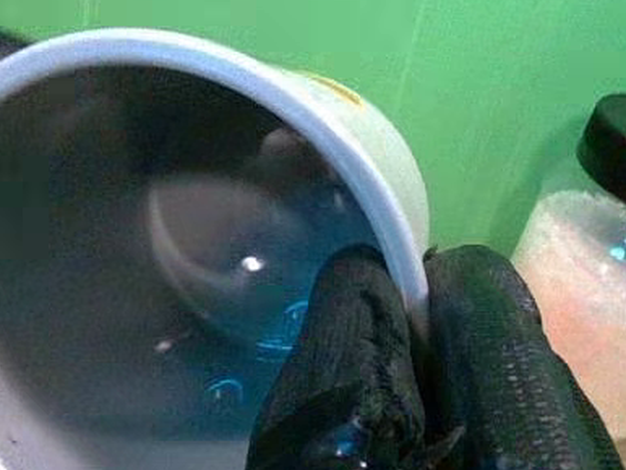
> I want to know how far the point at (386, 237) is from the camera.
approx. 8.0 centimeters
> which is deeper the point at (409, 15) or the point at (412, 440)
the point at (409, 15)
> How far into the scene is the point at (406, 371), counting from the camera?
approx. 6.8 centimeters
